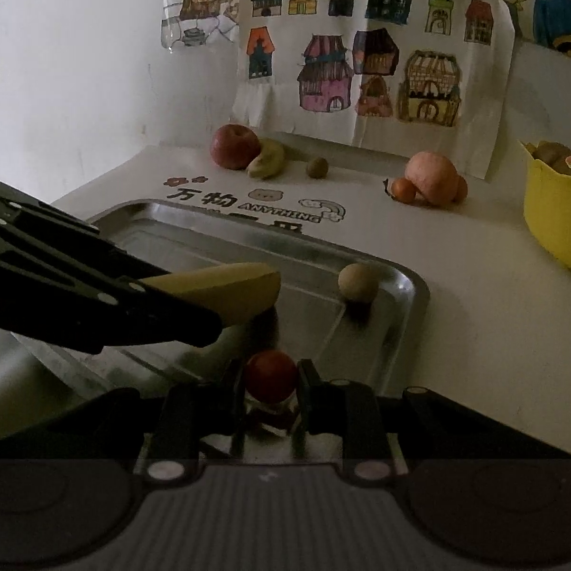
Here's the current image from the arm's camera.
Return the name of the smaller real object: the red apple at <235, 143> or the small tan round fruit at <356, 280>. Answer in JSON. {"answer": "small tan round fruit"}
The small tan round fruit at <356, 280> is the goal: which vertical direction on screen gets the red apple there? Answer in JSON. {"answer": "down"}
left or right: which way does the small tan round fruit at <356, 280> go to reach the red apple? Answer in JSON. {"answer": "left"}
Is the small tan round fruit at <356, 280> a place that the red apple reaches by moving closer to the camera or farther from the camera? Answer in JSON. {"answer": "closer"}
